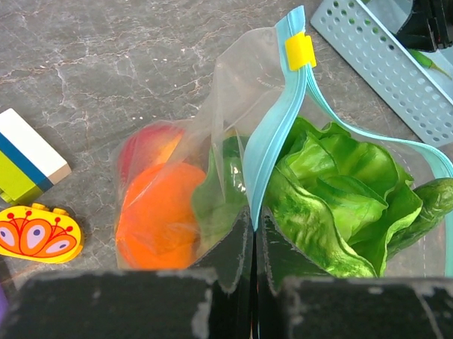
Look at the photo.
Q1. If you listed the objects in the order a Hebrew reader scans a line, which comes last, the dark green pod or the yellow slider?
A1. the yellow slider

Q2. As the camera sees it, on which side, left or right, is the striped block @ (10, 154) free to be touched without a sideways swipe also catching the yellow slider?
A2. left

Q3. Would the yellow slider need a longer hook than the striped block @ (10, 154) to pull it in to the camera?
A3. no

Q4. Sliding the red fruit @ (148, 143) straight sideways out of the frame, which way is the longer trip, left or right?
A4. right

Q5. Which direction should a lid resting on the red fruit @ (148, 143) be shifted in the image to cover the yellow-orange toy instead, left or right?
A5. left

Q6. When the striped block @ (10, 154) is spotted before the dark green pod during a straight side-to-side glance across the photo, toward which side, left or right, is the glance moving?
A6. right

